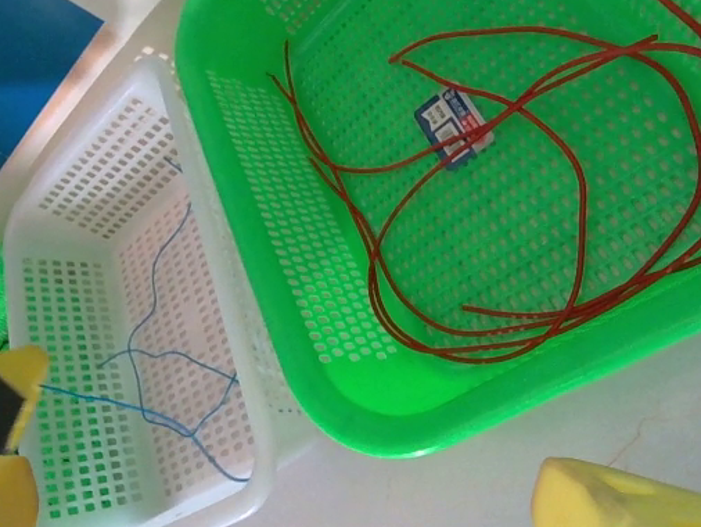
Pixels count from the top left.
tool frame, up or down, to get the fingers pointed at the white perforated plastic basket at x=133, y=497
Move the gripper down.

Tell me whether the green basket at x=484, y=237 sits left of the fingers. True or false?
false

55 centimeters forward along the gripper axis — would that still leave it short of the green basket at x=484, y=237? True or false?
false

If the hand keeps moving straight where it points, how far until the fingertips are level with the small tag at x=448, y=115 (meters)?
Still 0.302 meters.

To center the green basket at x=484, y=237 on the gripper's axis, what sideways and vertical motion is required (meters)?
You'd move 0.122 meters right and 0.048 meters down.

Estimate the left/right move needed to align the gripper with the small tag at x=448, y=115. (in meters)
From here, 0.108 meters right.

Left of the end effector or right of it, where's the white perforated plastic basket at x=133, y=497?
Hmm, left.

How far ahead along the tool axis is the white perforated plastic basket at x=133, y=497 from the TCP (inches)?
About 10.7 inches along the axis.

